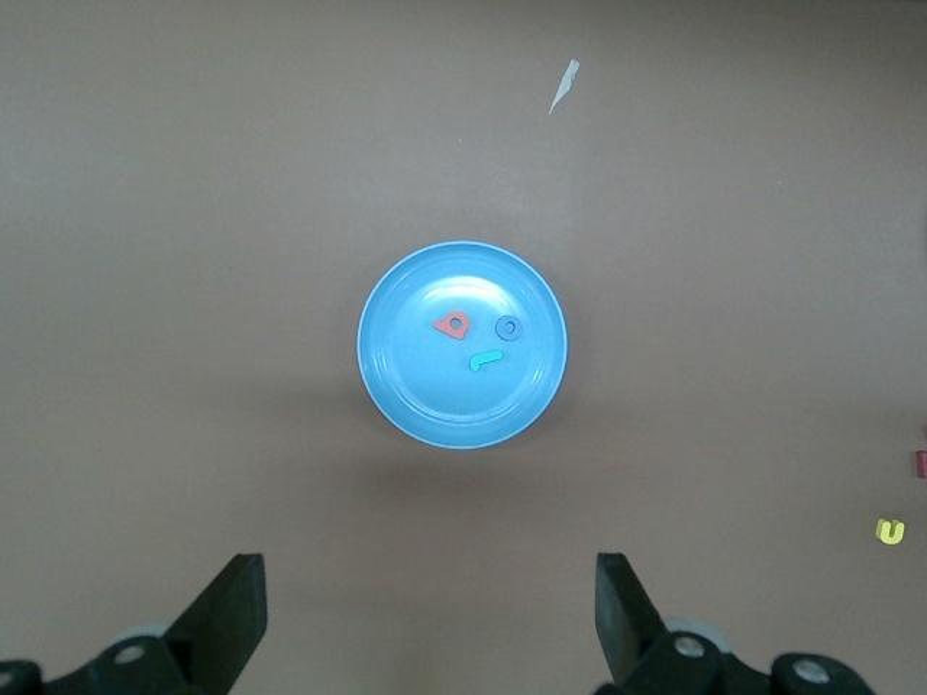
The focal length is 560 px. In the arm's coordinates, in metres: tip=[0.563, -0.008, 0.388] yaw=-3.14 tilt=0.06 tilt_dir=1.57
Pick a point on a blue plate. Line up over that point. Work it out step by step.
Blue plate: pixel (461, 333)
Going straight down, the gripper lands at: (457, 357)
Offset right in the image ≈ 0.004 m
Offset up in the image ≈ 0.023 m
Image right, in the arm's axes = (cos(yaw), sin(yaw)) = (cos(-3.14), sin(-3.14)) = (-1.000, -0.002)
Image up, in the arm's axes = (-sin(yaw), cos(yaw)) = (0.002, -1.000)
Move = offset right * image right + offset up * image up = 0.004 * (-1.000, -0.002) + 0.023 * (0.002, -1.000) = (-0.004, -0.023) m
New position = tip + move = (0.563, -0.008) + (-0.004, -0.023) = (0.559, -0.031) m
Length of the move = sqrt((-0.004)^2 + (-0.023)^2) = 0.023 m
Lined up to begin with (within 0.02 m)? 0.023 >= 0.02, so no
